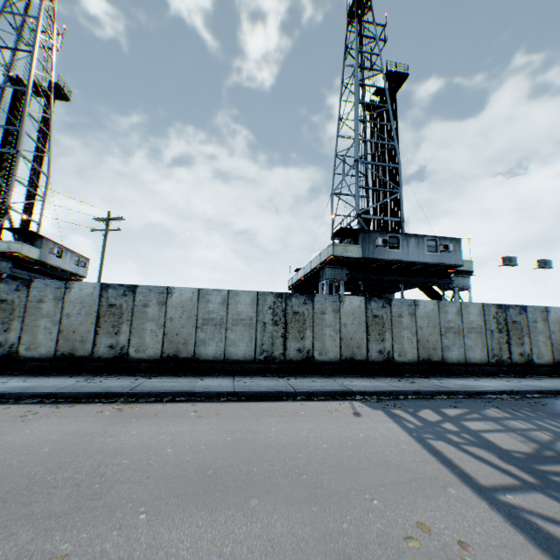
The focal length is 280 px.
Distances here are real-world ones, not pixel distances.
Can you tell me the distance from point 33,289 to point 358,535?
12.9m

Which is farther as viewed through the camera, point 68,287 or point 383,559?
point 68,287

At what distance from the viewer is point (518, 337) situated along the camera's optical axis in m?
13.7

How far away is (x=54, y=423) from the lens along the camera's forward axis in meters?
5.69

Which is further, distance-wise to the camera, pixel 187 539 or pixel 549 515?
pixel 549 515

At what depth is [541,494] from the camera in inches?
143

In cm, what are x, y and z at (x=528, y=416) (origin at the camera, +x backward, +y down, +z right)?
(-732, 356, 648)

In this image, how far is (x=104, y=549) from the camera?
2533 millimetres

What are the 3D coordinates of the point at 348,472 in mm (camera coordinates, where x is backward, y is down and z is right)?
(-4086, 2803, 1002)

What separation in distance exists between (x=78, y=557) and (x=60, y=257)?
26271mm

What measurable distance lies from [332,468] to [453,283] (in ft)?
62.3

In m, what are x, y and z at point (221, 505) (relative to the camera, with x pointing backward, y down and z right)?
(-3.23, 2.60, -0.67)

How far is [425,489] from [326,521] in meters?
1.57

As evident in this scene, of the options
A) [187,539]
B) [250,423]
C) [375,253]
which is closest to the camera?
[187,539]

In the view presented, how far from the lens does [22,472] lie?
381 cm

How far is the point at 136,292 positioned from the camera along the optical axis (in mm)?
11125

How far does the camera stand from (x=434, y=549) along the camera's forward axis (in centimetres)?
266

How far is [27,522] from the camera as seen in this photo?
285 centimetres

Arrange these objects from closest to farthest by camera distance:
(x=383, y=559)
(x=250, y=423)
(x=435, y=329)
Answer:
(x=383, y=559)
(x=250, y=423)
(x=435, y=329)

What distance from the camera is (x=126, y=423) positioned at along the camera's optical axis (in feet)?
19.1

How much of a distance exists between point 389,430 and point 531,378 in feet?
38.0

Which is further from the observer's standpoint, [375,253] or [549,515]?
[375,253]

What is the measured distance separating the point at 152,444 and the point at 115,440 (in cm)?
73
